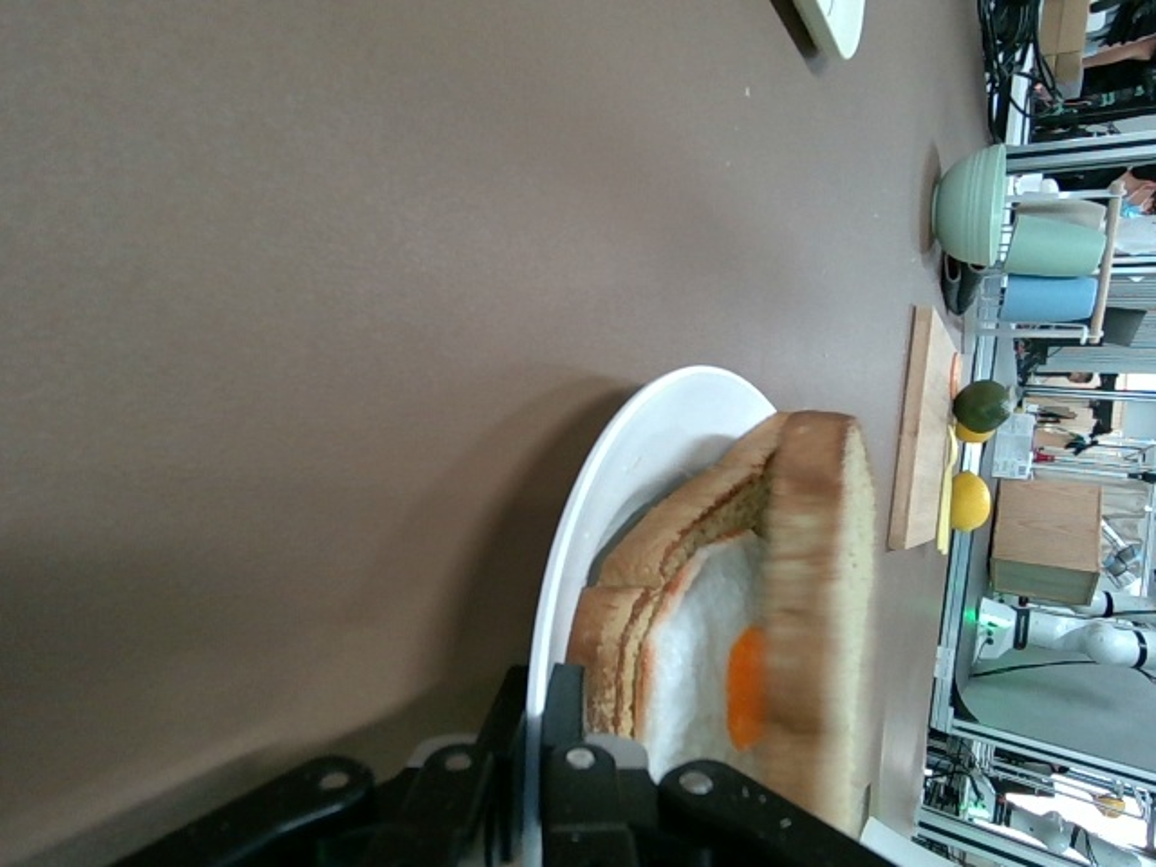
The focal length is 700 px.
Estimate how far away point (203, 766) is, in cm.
11.7
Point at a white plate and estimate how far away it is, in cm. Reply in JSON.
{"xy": [680, 423], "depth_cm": 19.9}
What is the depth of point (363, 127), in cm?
13.2
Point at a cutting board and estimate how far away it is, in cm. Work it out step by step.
Location: (929, 351)
Edge pixels: (912, 546), (937, 315)
Span in pixels = √((937 - 912)² + (546 - 315)²) = 232 px
True span ≈ 23.5 cm
Depth = focal length · true span / span in pixels = 700 · 23.5 / 232 = 70.9 cm
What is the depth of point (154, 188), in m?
0.102
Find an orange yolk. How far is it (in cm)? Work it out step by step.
Location: (745, 667)
Edge pixels: (744, 748), (746, 629)
Span in pixels = √((746 - 744)² + (748 - 629)²) = 119 px
True span ≈ 3.2 cm
Depth = focal length · true span / span in pixels = 700 · 3.2 / 119 = 18.8 cm
